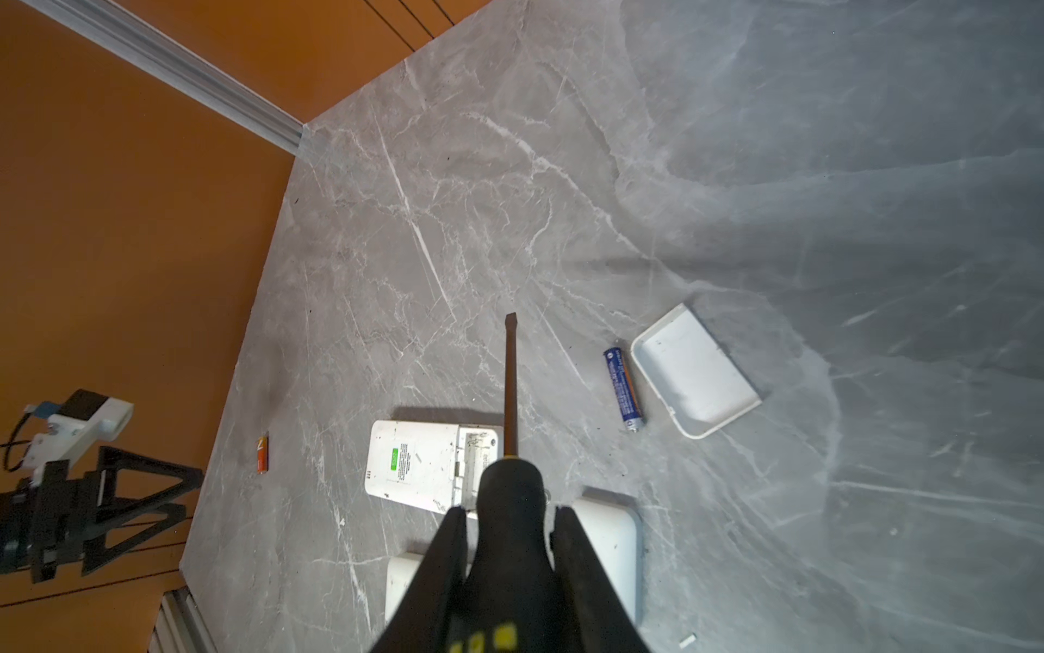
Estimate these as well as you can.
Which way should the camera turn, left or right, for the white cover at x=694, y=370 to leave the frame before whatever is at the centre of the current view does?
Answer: left
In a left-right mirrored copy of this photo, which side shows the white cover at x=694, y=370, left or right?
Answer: left
